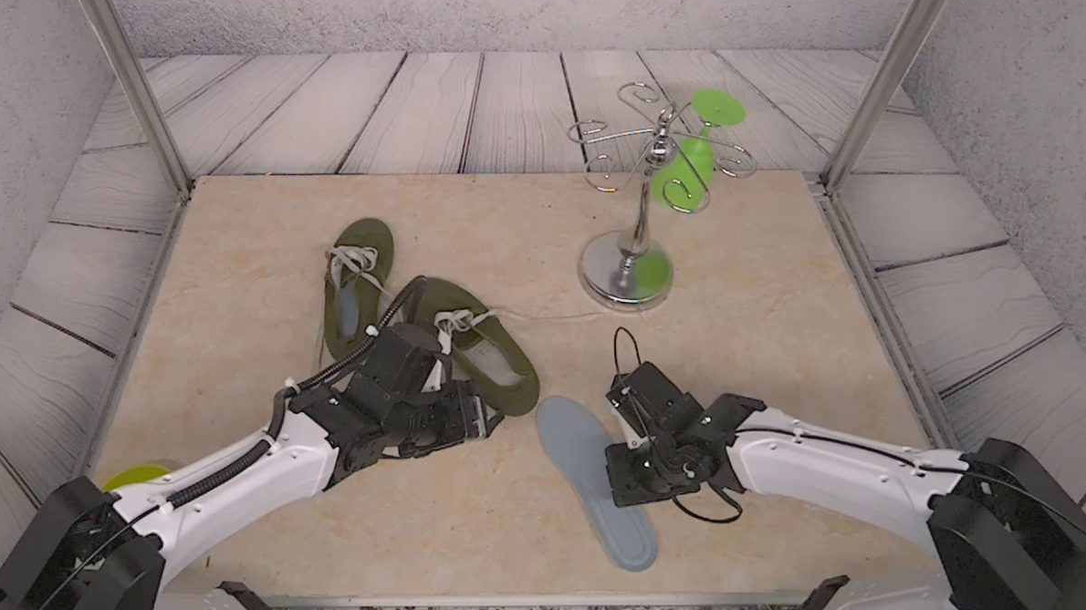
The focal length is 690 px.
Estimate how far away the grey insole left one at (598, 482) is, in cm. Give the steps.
Edge pixels: (554, 395), (641, 570)
Actual size ≈ 23.9 cm
Apparent size = √((641 - 554)² + (570 - 395)²) = 195 px
Depth = focal length · actual size / apparent size = 690 · 23.9 / 195 = 84.6 cm
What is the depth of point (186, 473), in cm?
50.0
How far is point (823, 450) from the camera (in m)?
0.549
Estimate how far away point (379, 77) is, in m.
1.119
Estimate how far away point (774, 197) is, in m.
1.219
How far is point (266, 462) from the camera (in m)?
0.540
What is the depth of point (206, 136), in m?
1.203
